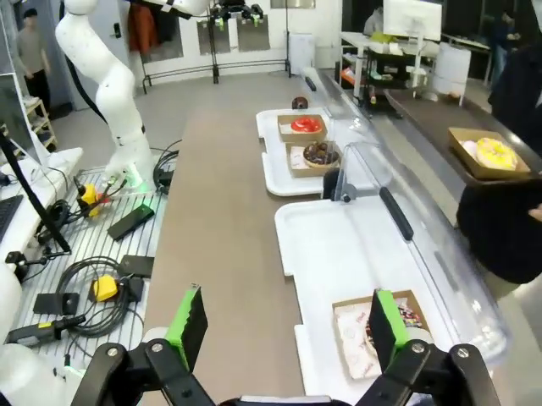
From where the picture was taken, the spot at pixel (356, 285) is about 51.6 centimetres away.
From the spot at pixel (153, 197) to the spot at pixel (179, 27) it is 367.5 centimetres.
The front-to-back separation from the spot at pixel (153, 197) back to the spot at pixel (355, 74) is 216.5 centimetres.
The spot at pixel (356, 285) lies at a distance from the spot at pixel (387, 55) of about 299.4 centimetres.
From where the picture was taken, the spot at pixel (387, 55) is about 272.4 centimetres away.
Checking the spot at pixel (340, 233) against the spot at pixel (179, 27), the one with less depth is the spot at pixel (340, 233).
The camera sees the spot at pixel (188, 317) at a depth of 12.7 centimetres.
